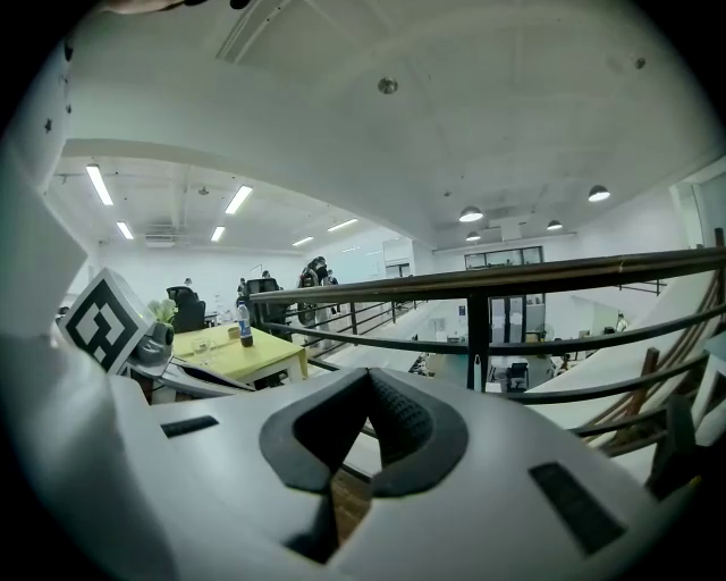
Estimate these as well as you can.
Q: how far behind pixel (327, 194), depth-wise, is pixel (365, 208)? Give it in meters.
A: about 0.61 metres
Q: Estimate the distance from the camera to pixel (410, 133). Give it in meters.
A: about 2.38 metres
Q: Camera distance of pixel (262, 174)? Give it in meters.
A: about 1.43 metres
